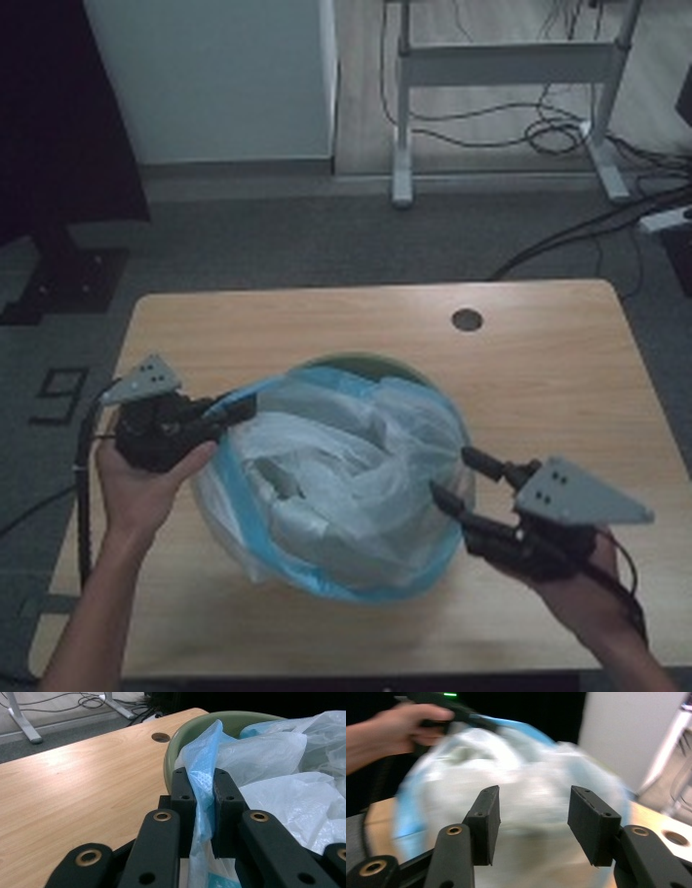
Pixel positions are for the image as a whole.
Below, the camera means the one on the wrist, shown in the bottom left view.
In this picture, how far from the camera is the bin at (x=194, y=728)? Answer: 0.194 metres
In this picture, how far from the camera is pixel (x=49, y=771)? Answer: 0.407 metres
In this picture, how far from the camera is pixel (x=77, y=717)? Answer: 1.781 metres
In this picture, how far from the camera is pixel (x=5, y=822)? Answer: 0.319 metres
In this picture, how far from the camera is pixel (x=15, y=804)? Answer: 0.345 metres
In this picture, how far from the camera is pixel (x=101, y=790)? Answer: 0.391 metres
